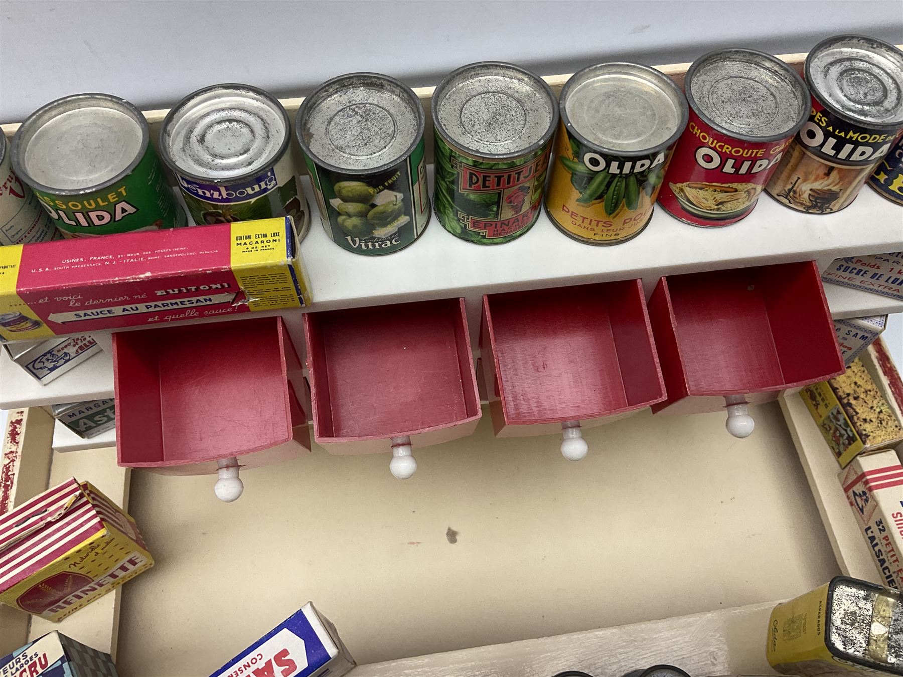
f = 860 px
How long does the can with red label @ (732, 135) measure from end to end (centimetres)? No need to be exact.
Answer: About 4 cm.
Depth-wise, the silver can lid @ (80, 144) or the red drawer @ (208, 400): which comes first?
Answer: The silver can lid.
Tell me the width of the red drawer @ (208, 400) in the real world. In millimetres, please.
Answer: About 43 mm.
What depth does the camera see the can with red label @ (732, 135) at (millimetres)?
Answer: About 165 mm.
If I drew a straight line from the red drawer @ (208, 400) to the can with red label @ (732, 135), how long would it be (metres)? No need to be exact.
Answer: About 0.13 m.
